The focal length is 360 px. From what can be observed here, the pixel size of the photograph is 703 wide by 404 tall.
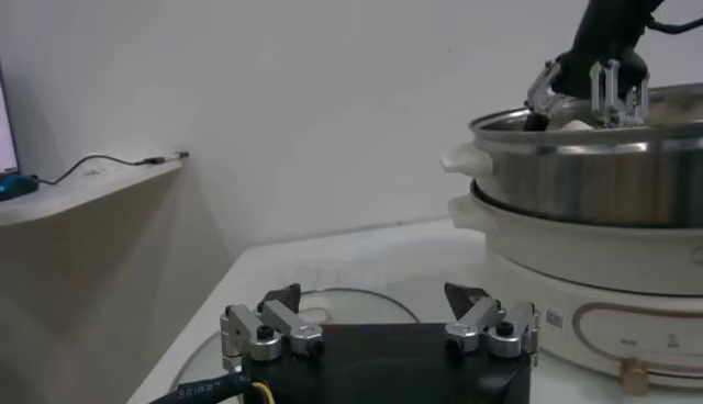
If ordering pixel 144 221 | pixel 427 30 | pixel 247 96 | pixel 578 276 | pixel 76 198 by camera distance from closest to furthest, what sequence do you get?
pixel 578 276
pixel 76 198
pixel 427 30
pixel 247 96
pixel 144 221

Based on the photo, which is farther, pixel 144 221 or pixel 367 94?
pixel 144 221

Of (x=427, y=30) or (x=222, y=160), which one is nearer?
(x=427, y=30)

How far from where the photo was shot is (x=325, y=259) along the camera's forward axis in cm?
66.3

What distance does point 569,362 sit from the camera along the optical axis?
0.334m

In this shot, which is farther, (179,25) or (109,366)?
(109,366)

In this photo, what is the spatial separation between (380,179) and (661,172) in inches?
20.69

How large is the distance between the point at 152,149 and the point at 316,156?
34.1 centimetres

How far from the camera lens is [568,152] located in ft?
0.891

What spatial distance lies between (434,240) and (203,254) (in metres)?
0.505

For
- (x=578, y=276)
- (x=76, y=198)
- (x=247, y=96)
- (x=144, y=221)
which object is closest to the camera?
(x=578, y=276)

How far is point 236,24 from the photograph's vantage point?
66.7cm

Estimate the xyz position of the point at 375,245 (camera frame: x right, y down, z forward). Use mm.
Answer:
(44, 71, 687)

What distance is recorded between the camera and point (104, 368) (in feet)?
2.987

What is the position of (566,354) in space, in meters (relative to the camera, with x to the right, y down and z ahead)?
(0.193, 0.131, 0.322)

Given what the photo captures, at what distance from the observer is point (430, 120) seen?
0.706 m

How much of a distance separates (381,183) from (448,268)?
25.6 centimetres

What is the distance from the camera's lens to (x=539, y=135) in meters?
0.285

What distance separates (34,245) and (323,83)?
74.7 cm

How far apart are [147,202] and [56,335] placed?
1.464ft

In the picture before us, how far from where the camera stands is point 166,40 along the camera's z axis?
2.228 feet

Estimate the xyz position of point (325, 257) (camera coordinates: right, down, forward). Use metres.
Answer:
(-0.048, 0.091, 0.669)

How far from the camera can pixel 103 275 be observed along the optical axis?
82.9 centimetres
